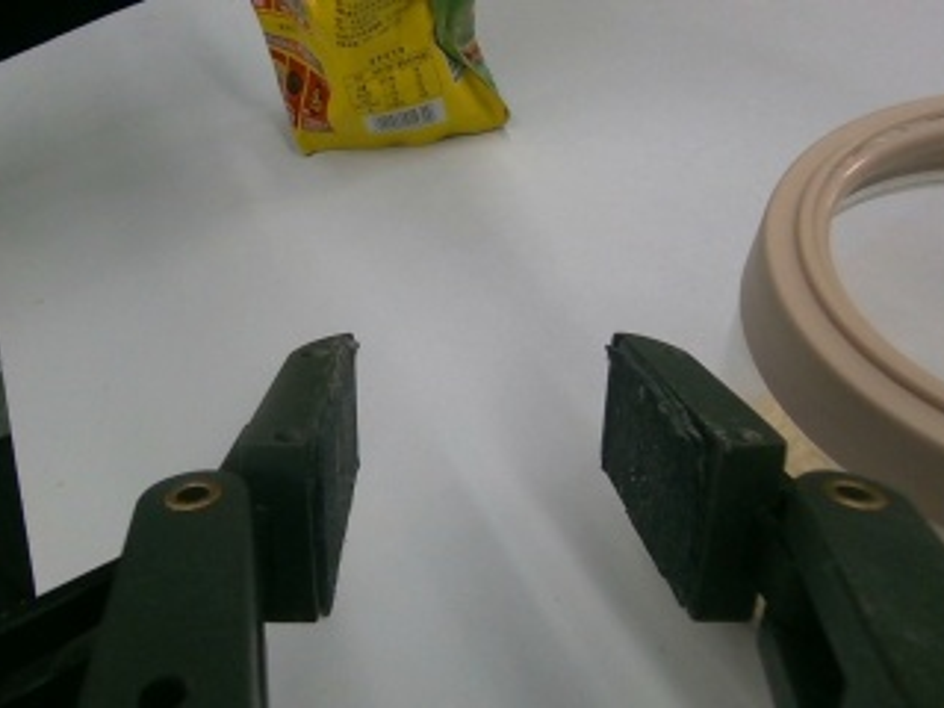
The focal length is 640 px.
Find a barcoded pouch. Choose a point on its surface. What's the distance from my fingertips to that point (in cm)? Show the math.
Where the fingertips would meet: pixel (483, 391), depth ≈ 11.2 cm
Barcoded pouch: pixel (379, 66), depth ≈ 25.4 cm
Forward = object depth - fingertip depth = 25.4 - 11.2 = 14.2 cm
Right of the fingertips ≈ -3.0 cm
Down from the fingertips ≈ -12.1 cm
Total distance = √(forward² + right² + down²) = √(14.2² + (-3.0)² + (-12.1)²) = 18.9 cm
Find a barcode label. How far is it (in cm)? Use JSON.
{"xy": [426, 113], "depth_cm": 26.9}
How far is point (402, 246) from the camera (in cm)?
25.1
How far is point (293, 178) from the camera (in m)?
0.291
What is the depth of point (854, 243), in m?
0.211
